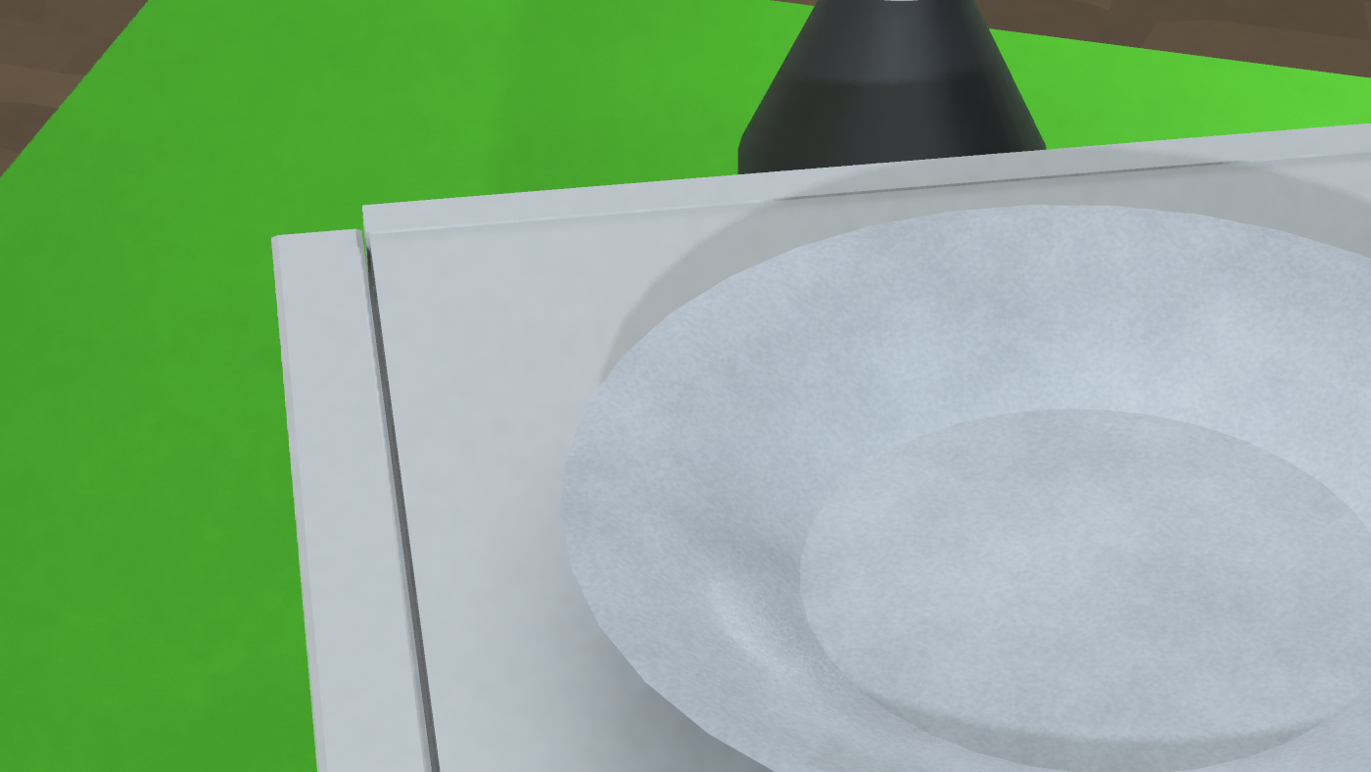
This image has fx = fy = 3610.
point (334, 201) depth value (cm): 90.6
point (753, 143) depth estimate (cm): 67.6
depth at point (825, 384) (cm): 50.4
larger camera distance point (794, 95) or point (733, 150): point (733, 150)
